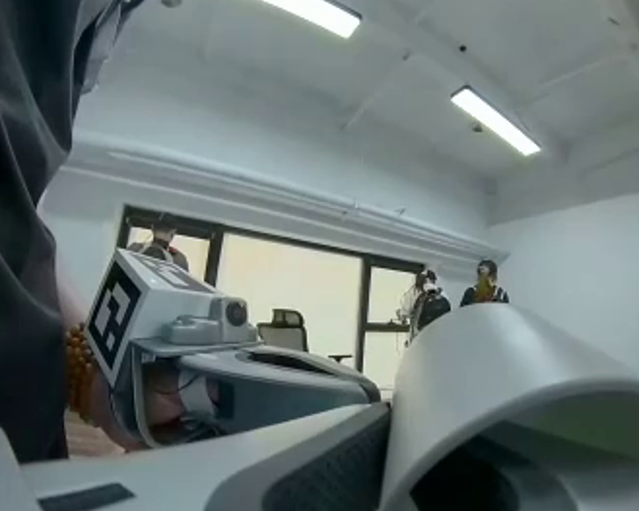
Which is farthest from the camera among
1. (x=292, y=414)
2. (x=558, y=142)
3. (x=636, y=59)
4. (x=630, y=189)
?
(x=558, y=142)

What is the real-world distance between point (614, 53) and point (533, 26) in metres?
0.846

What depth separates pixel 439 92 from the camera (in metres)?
2.909

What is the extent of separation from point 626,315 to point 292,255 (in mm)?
4012

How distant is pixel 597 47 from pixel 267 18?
3.174 metres

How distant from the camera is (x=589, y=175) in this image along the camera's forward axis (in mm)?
2715

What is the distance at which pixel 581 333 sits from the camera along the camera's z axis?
2526 millimetres

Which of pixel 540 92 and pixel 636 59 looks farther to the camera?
pixel 540 92

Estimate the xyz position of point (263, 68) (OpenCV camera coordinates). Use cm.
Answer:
(-71.8, -206.9, 311.0)

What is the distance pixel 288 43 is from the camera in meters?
2.719

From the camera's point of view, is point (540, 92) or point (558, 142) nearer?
point (540, 92)

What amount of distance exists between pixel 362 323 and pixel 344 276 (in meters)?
0.655

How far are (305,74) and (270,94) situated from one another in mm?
452

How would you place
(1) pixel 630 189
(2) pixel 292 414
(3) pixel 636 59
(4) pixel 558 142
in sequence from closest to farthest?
(2) pixel 292 414 < (3) pixel 636 59 < (1) pixel 630 189 < (4) pixel 558 142

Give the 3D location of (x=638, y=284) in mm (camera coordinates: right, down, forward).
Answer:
(3423, 300, 1996)

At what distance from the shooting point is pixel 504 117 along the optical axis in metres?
2.271

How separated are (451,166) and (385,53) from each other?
2.148m

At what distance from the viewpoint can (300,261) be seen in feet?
11.895

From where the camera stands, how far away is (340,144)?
3.479 metres

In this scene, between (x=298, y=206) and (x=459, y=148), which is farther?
(x=459, y=148)

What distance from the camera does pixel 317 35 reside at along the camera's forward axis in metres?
2.574

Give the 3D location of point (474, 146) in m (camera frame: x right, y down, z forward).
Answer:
(2.131, -1.603, 3.649)

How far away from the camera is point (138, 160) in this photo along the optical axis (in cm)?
228.7
